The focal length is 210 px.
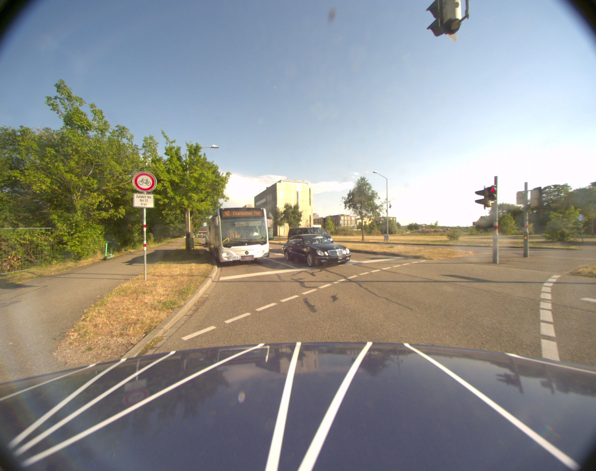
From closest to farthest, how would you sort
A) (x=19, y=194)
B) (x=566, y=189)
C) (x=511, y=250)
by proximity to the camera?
(x=19, y=194) < (x=511, y=250) < (x=566, y=189)

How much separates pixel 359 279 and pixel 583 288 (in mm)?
5320

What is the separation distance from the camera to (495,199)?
26.6 feet

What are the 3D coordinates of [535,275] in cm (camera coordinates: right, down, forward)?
(770, 122, 682)

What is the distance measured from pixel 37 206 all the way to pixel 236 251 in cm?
1154

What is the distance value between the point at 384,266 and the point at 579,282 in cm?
526

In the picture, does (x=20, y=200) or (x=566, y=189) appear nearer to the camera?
(x=20, y=200)

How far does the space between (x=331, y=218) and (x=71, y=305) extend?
4202 cm

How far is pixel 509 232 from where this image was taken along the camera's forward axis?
48.0 m

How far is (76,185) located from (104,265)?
170 inches

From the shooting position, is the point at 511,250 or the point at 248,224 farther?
the point at 511,250

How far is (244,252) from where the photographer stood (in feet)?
33.8

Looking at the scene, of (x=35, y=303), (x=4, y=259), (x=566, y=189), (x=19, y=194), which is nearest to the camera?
(x=35, y=303)

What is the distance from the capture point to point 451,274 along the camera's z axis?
7241 mm

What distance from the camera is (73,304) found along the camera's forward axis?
5.00 meters

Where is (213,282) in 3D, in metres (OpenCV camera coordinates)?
(-3.16, 1.65, 7.76)

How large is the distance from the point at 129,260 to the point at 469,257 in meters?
19.7

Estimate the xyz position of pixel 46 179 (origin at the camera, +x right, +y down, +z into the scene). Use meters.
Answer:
(-11.34, -2.63, 9.38)

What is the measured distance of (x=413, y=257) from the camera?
36.2ft

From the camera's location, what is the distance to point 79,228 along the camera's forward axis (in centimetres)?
1078

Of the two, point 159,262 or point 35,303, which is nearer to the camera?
point 35,303

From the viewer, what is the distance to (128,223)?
60.0ft

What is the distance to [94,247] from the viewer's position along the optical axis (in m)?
11.6
